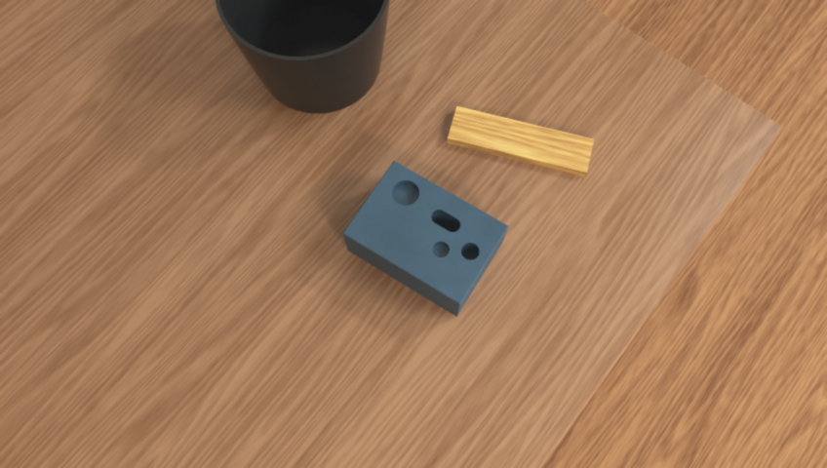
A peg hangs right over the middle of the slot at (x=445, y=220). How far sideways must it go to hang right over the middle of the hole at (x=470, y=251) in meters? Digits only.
0.029
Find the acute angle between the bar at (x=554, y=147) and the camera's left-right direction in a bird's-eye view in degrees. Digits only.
16
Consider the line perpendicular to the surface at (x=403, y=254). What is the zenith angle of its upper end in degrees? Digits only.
0
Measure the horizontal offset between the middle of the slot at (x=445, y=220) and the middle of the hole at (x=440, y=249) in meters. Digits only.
0.022
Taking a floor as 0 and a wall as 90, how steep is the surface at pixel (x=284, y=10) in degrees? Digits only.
81
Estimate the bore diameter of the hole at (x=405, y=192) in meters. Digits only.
0.020
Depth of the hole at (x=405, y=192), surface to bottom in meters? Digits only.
0.008
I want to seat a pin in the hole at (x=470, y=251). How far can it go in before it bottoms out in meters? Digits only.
0.018
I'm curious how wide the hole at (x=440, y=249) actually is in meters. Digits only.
0.012
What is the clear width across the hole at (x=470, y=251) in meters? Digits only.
0.013
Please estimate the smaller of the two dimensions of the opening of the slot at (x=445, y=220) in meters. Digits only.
0.012
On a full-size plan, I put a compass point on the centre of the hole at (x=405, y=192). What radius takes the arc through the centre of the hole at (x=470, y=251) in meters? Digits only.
0.065
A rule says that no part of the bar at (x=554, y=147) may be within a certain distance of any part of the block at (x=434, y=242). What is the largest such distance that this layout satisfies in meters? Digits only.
0.052
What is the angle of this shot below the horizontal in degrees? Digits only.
71
